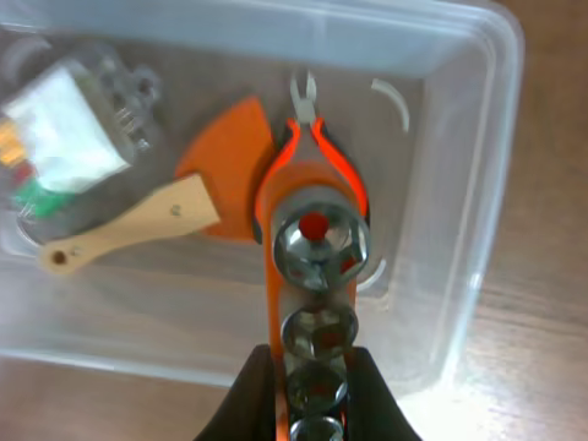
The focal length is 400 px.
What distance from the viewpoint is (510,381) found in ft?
0.97

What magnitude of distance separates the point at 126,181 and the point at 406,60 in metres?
0.20

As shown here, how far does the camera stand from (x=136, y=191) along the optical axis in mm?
284

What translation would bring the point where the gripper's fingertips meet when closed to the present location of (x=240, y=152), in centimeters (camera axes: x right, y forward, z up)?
(-3.7, 16.5, 7.9)

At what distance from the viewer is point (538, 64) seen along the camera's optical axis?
0.25 m

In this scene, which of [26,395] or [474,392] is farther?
[26,395]

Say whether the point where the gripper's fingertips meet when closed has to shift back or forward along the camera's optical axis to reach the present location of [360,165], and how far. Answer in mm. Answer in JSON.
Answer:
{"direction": "forward", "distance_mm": 176}

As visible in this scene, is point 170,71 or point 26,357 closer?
point 170,71

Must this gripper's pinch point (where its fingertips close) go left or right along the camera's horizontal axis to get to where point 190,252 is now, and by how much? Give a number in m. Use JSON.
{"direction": "left", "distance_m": 0.077}

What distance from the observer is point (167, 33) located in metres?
0.26

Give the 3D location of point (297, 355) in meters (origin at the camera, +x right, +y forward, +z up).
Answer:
(0.001, 0.078, -0.026)

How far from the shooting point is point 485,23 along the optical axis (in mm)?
159

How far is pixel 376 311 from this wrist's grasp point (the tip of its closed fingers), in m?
0.21

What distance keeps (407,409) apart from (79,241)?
0.885ft

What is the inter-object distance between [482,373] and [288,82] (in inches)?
10.05

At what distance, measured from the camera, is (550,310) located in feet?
0.93

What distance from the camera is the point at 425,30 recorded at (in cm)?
17.2

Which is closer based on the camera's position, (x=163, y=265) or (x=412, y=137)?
(x=412, y=137)

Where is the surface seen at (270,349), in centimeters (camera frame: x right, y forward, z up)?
(-0.5, 8.7, -2.8)

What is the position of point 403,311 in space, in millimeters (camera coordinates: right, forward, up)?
(81, 289, -67)

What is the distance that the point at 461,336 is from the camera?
0.29 metres

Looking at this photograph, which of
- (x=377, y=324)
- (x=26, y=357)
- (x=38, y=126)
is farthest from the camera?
(x=26, y=357)

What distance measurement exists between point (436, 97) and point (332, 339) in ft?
0.75

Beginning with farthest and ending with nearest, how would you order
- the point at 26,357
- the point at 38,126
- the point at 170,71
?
the point at 26,357 > the point at 170,71 > the point at 38,126

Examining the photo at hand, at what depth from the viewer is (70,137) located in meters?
0.24

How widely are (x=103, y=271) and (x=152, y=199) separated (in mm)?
80

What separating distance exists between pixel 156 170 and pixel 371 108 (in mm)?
154
